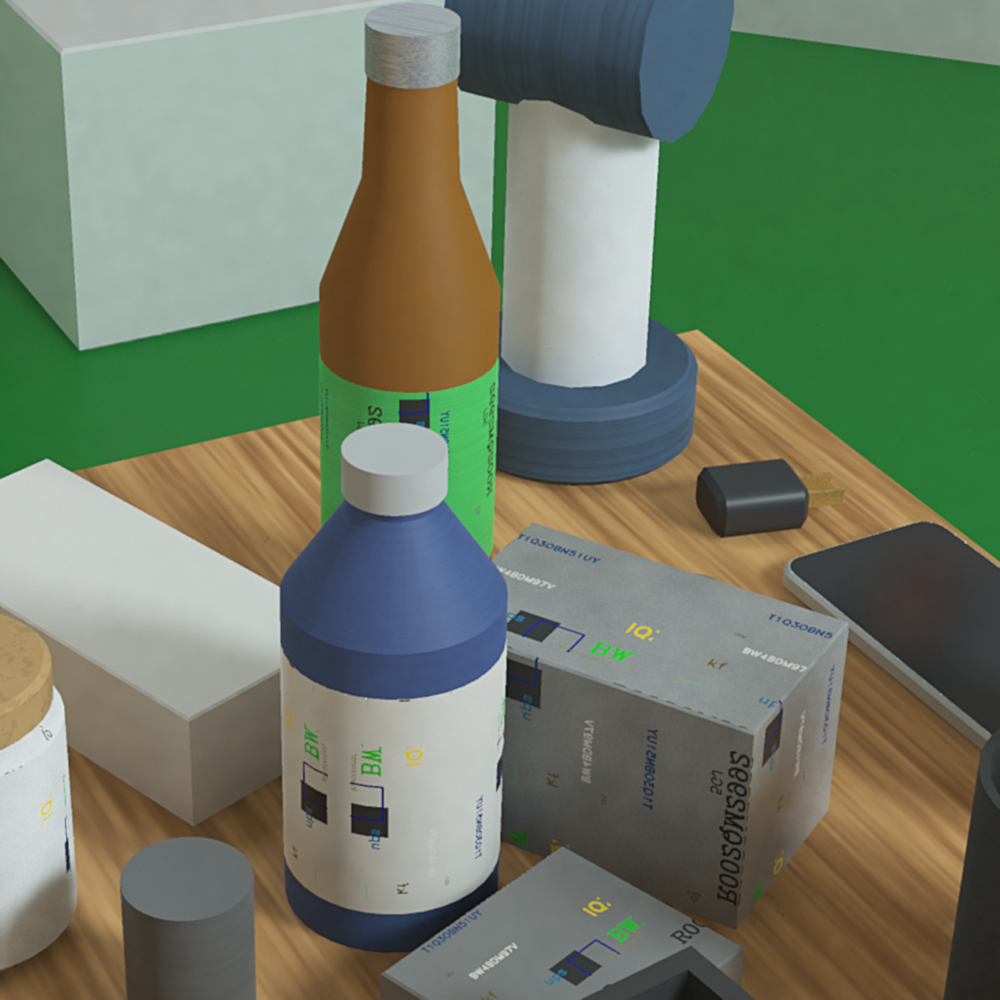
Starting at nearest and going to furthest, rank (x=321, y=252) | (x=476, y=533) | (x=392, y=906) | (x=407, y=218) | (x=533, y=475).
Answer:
(x=392, y=906) → (x=407, y=218) → (x=476, y=533) → (x=533, y=475) → (x=321, y=252)

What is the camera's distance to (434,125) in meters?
0.808

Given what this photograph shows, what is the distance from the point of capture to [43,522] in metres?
0.900

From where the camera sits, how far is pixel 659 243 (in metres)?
3.046

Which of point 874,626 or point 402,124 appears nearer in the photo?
point 402,124

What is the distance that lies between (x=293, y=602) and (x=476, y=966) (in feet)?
0.379

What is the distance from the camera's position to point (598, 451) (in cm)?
100.5

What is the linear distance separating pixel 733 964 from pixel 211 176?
6.865 ft

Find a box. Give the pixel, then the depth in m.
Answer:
(663, 721), 0.764 m

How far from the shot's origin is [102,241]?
8.905 ft

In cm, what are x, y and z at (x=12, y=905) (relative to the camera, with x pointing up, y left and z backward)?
(-11.7, 14.1, -74.5)

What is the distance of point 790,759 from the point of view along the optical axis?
0.787 meters

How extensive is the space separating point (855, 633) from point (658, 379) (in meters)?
0.153

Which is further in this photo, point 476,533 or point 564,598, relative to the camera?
point 476,533

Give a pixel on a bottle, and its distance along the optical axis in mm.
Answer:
(391,704), 727 mm

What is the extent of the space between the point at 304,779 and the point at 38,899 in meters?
0.085

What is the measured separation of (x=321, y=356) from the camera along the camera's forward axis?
0.855 m

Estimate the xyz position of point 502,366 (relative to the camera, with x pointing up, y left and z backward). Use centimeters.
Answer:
(5.3, -0.1, -102.7)

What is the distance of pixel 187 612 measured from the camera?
854mm
